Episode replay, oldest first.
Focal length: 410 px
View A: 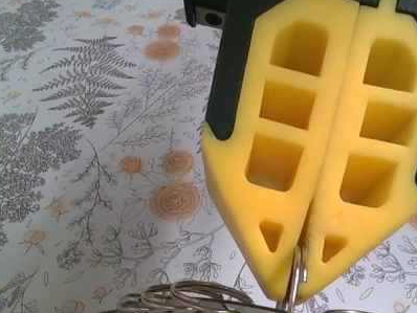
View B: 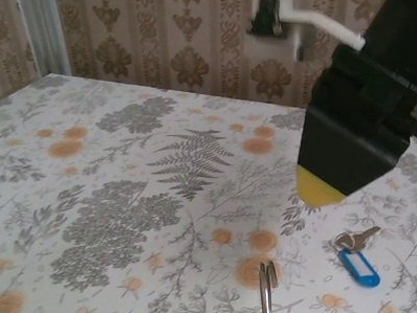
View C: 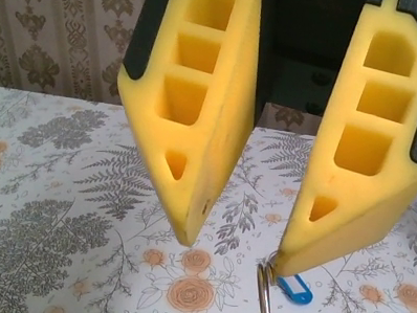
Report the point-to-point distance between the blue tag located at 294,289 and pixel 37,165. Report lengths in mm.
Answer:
Approx. 333 millimetres.
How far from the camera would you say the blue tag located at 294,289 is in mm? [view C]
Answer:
Approx. 350 millimetres.
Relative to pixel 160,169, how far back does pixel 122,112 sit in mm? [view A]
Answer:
Approx. 54 millimetres.
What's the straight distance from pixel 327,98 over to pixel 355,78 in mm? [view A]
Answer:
Approx. 7 millimetres.
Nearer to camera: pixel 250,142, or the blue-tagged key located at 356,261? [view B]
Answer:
The blue-tagged key located at 356,261.
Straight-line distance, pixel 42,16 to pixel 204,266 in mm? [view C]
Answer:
Approx. 516 millimetres.
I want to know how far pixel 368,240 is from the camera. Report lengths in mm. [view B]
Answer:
Approx. 374 millimetres.
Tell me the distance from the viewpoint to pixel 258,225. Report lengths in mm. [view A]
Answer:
Approx. 83 millimetres.
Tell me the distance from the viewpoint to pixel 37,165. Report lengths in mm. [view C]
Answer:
Approx. 506 millimetres.
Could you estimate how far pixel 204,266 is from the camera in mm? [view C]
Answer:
Approx. 374 millimetres.
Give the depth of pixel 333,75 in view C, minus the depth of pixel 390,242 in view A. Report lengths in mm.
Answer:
-152 millimetres.
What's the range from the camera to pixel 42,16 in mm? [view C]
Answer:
Approx. 691 millimetres.
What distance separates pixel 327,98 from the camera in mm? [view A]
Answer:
Approx. 83 millimetres.
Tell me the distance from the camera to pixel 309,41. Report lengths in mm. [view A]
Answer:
Approx. 88 millimetres.
